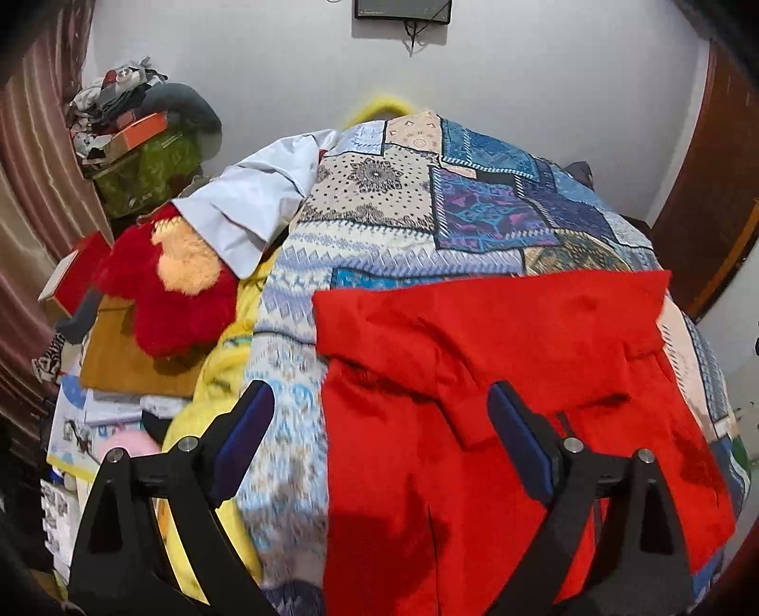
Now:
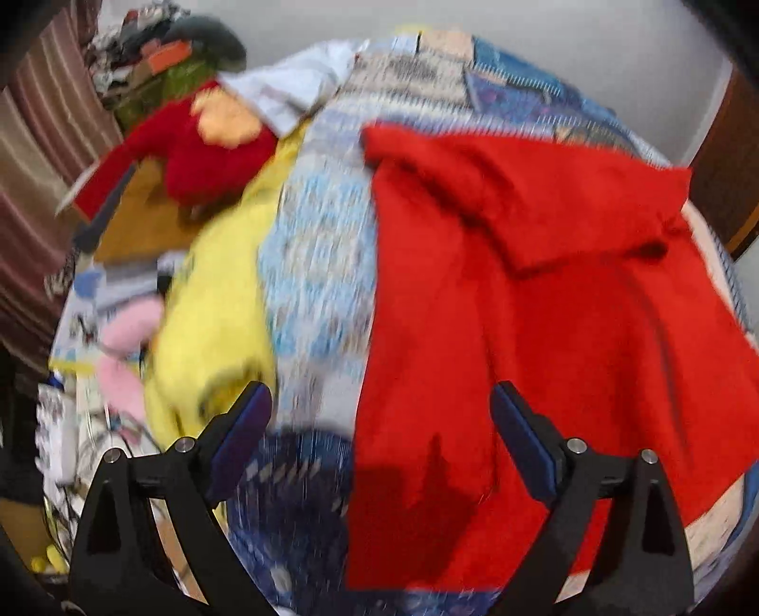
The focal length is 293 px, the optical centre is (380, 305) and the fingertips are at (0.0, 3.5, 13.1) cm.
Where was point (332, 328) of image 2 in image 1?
[297, 531]
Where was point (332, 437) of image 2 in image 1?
[307, 585]
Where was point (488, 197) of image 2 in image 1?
[440, 372]
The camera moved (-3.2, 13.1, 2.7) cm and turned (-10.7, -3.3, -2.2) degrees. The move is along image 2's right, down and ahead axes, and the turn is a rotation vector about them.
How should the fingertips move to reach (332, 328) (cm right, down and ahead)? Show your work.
Same point in image 1: (297, 531)
Lens distortion: too large to triangulate
Depth by eye: about 18.5 cm
Right of the camera = (x - centre x) * depth / focal length = (332 - 380) * 18.5 / 293 = -3.0 cm
Down from the camera = (y - centre y) * depth / focal length = (328 - 305) * 18.5 / 293 = 1.5 cm
Offset = (right, down, depth) - fingertips = (-3.0, 1.5, 18.5) - (0.0, 3.5, 13.1) = (-3.0, -2.0, 5.4) cm
If I closed now, would that point be between the fingertips? no
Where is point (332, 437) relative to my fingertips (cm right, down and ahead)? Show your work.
Same point in image 1: (307, 585)
Lens distortion: too large to triangulate
Depth by eye: about 18.3 cm
Right of the camera: about -3.2 cm
Down from the camera: about 9.0 cm
Offset = (right, down, depth) - fingertips = (-3.2, 9.0, 18.3) - (0.0, 3.5, 13.1) = (-3.2, 5.5, 5.2) cm
If I closed now, would that point be between the fingertips? no
